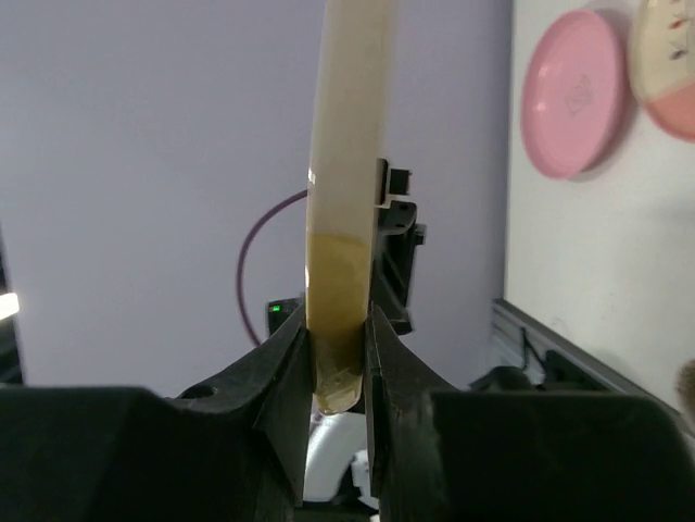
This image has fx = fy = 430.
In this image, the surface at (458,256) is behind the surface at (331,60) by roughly 71 centimeters.
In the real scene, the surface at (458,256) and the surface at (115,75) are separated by 66 centimeters, point to point.
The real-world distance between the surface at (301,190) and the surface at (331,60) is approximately 67 centimeters.
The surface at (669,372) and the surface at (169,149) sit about 75 centimeters from each other.
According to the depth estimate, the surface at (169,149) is 71 centimeters from the camera.
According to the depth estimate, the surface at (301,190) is 75 centimeters from the camera.
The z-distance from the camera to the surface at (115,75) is 68 centimeters.
